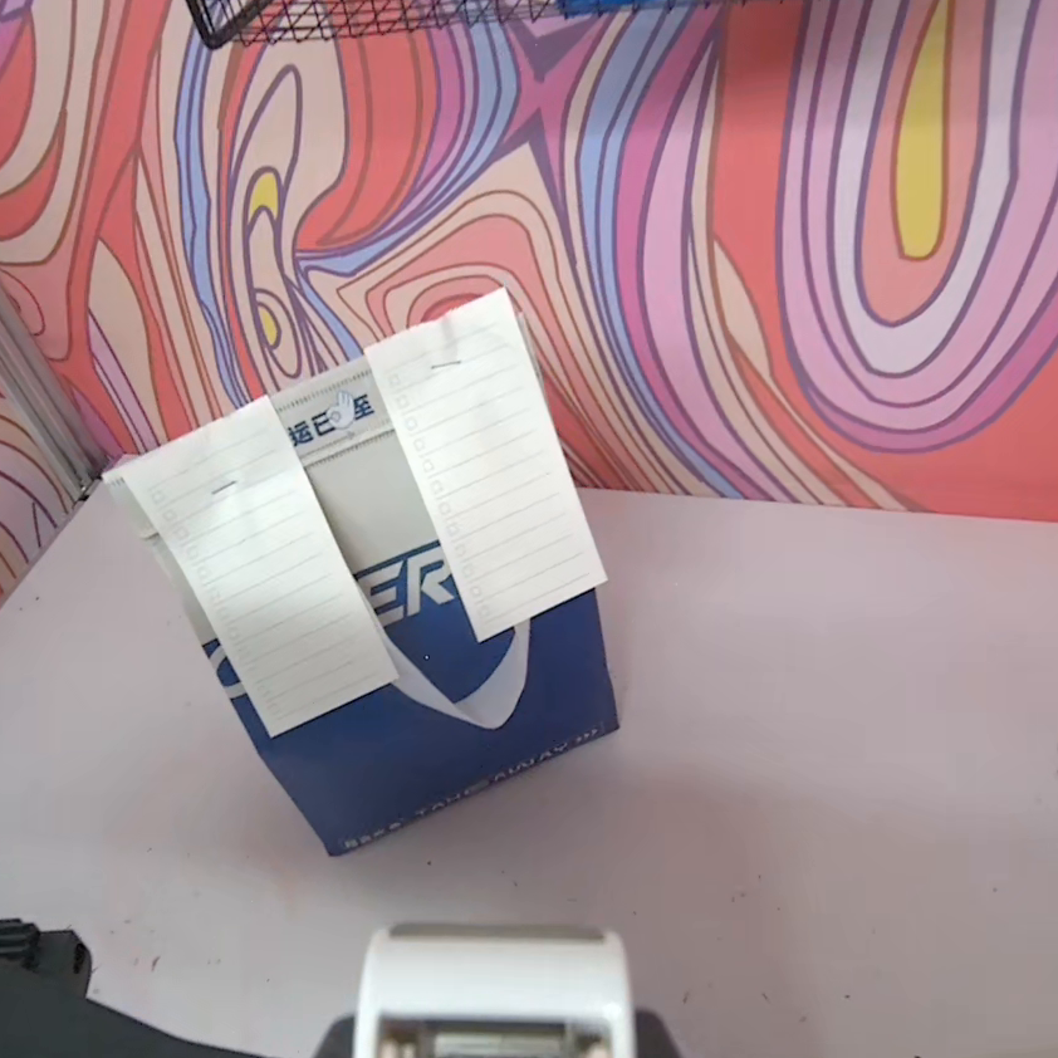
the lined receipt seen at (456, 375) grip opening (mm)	71
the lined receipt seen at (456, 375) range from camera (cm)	39.9
